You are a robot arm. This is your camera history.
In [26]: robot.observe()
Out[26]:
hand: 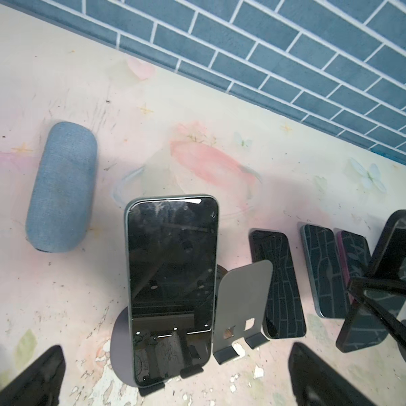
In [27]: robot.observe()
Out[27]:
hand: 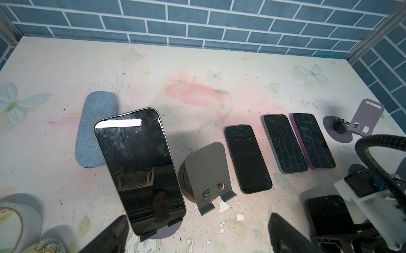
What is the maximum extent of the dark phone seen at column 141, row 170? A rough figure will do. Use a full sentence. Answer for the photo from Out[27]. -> The maximum extent of the dark phone seen at column 141, row 170 is roughly 14 cm.
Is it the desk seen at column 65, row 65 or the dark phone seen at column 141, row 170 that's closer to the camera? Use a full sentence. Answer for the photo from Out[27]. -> Looking at the desk seen at column 65, row 65 and the dark phone seen at column 141, row 170, what sits nearer the lens is the dark phone.
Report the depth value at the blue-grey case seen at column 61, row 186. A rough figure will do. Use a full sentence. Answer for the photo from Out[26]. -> Seen from the camera, the blue-grey case seen at column 61, row 186 lies at a depth of 26 cm.
